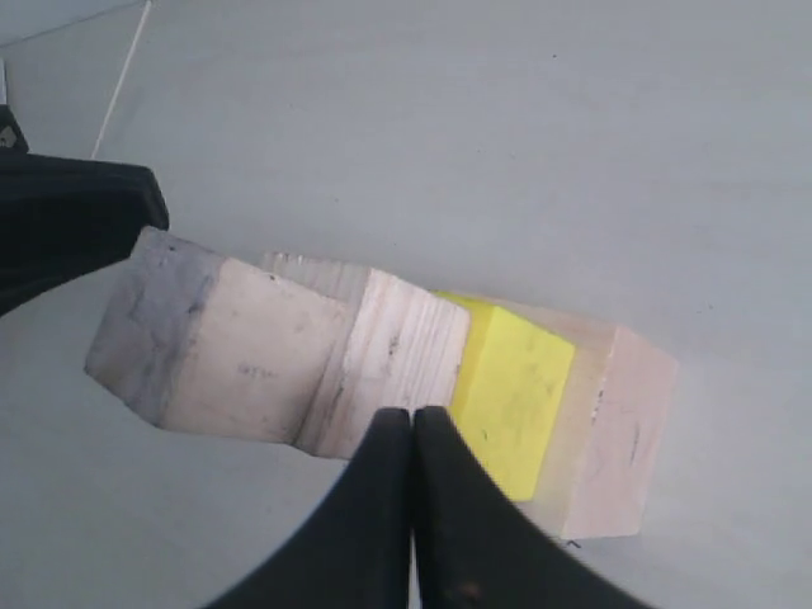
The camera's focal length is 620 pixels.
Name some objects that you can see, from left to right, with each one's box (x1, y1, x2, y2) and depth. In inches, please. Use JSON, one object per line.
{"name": "wooden block", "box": [85, 228, 346, 444], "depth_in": 5.1}
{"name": "wooden block", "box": [263, 254, 469, 458], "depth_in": 6.7}
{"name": "yellow block", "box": [440, 293, 575, 501], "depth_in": 8.0}
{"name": "wooden block", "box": [492, 299, 678, 539], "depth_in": 9.1}

